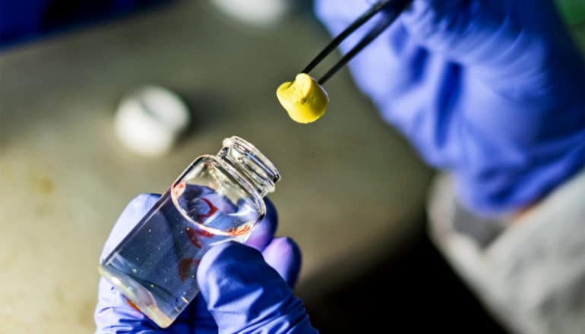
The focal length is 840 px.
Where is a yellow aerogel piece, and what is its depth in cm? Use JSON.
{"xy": [303, 99], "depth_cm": 20.7}
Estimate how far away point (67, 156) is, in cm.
32.4
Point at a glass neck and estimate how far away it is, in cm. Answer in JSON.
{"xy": [250, 165], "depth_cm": 21.9}
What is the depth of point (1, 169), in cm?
31.2
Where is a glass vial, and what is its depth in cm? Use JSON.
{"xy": [190, 229], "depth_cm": 22.3}
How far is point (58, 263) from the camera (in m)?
0.293
